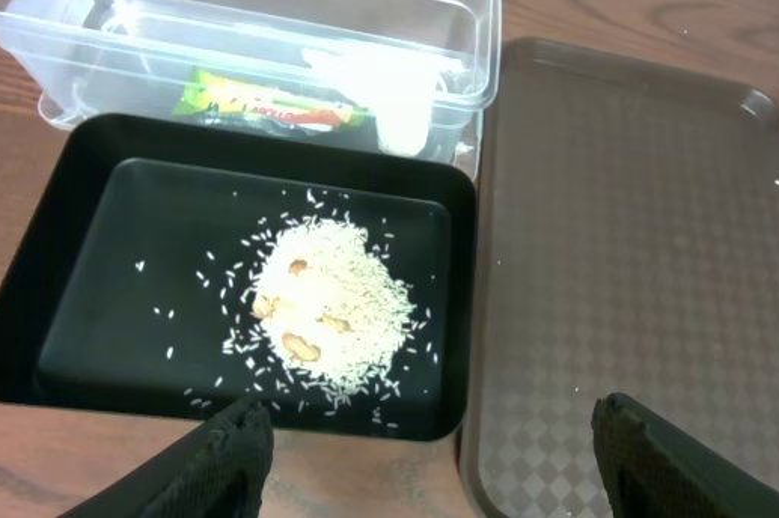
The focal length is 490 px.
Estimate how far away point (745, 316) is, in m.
0.385
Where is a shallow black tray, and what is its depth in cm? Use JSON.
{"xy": [164, 188], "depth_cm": 34.7}
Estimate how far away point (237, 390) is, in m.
0.302
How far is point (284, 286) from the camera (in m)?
0.327
